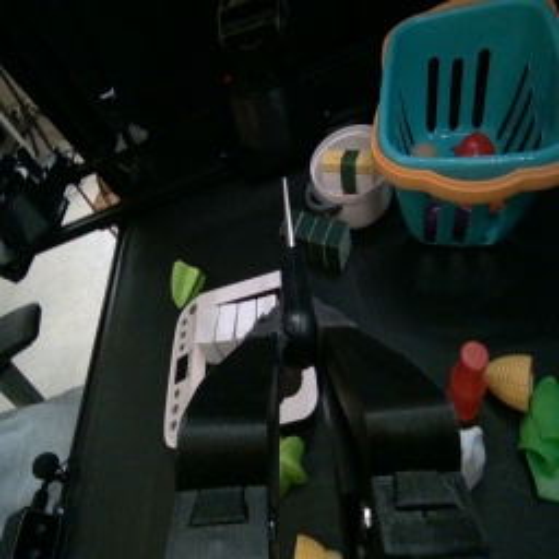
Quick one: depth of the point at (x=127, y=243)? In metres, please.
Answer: 0.631 m.
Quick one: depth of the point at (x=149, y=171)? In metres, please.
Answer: 0.721 m.
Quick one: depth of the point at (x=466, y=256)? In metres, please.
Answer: 0.413 m.
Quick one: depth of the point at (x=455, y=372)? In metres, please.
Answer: 0.306 m.
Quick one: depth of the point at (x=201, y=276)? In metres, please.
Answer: 0.501 m.
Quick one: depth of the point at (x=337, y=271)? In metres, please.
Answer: 0.455 m.
